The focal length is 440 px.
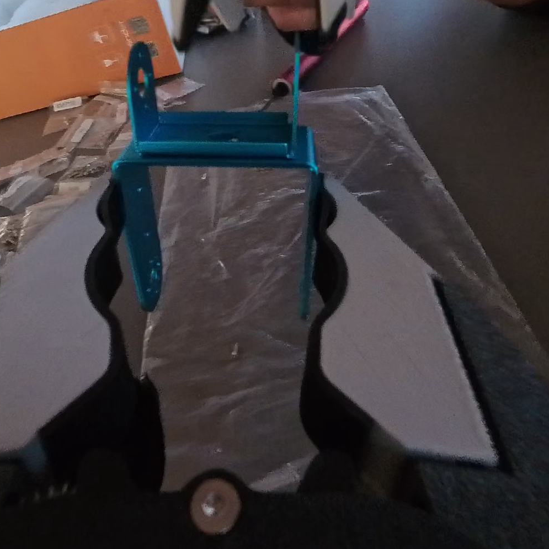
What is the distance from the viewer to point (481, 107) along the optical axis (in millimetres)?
305

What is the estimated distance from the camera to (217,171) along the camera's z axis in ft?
1.020

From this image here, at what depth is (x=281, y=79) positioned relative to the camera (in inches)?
13.87

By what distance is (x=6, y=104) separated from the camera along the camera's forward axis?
42.4cm

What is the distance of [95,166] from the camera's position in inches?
13.37

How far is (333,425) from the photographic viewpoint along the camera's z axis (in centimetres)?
7.7

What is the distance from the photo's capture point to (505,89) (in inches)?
12.32

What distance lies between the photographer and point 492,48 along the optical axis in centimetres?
34.7

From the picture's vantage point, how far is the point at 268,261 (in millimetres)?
252
